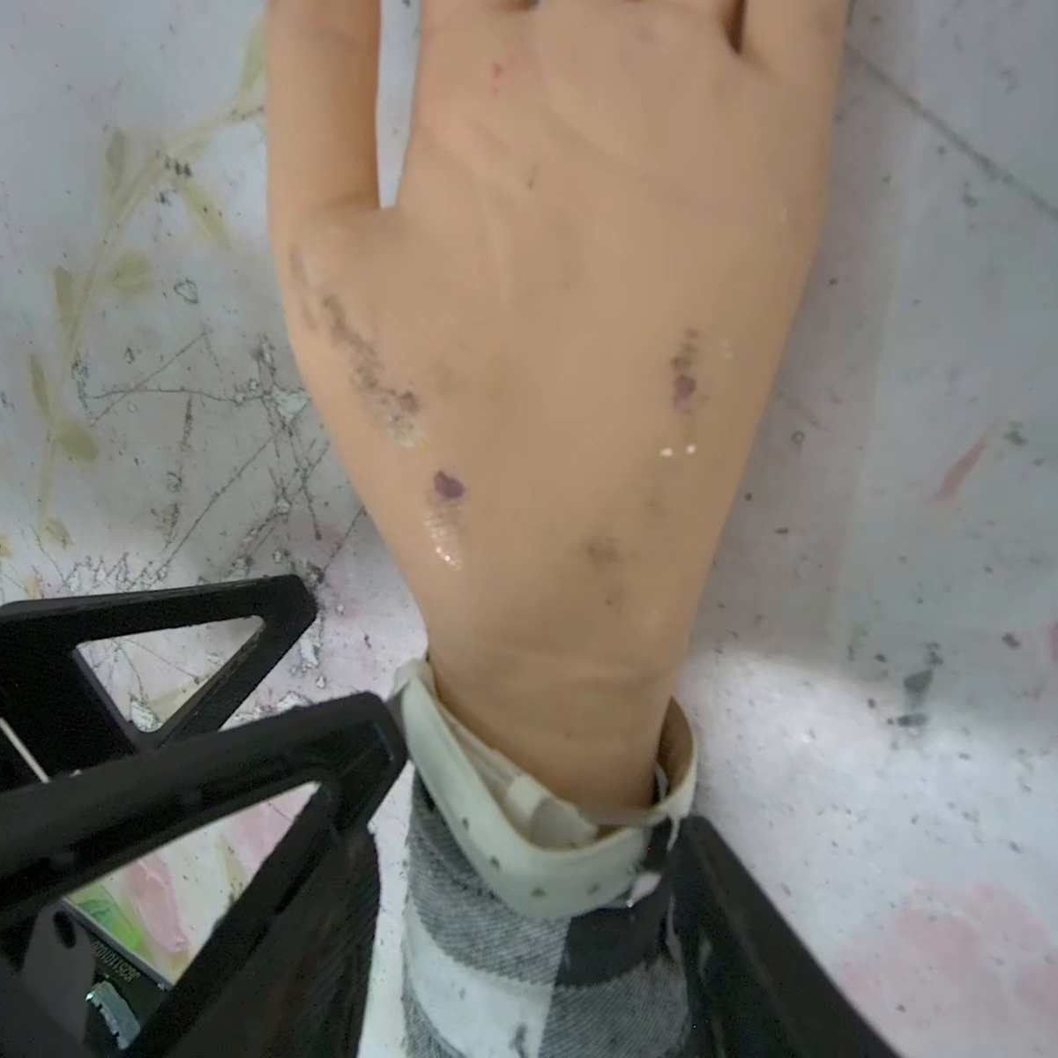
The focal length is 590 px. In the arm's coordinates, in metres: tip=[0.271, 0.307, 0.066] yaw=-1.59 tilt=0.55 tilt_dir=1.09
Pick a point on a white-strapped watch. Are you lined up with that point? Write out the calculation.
White-strapped watch: at (560, 861)
Spot straight below the gripper: (525, 854)
Offset right in the image ≈ 0.005 m
Offset up in the image ≈ -0.001 m
Image right, in the arm's axes = (cos(yaw), sin(yaw)) = (cos(-1.59), sin(-1.59)) = (-0.019, -1.000)
Image up, in the arm's axes = (-sin(yaw), cos(yaw)) = (1.000, -0.019)
Move = offset right · image right + offset up · image up = 0.005 · (-0.019, -1.000) + (-0.001) · (1.000, -0.019) = (-0.001, -0.005) m
Goal = tip + move = (0.271, 0.307) + (-0.001, -0.005) = (0.270, 0.302) m
Length of the move = √((-0.001)² + (-0.005)²) = 0.005 m
Lined up (within 0.02 m)? 0.005 < 0.02, so yes
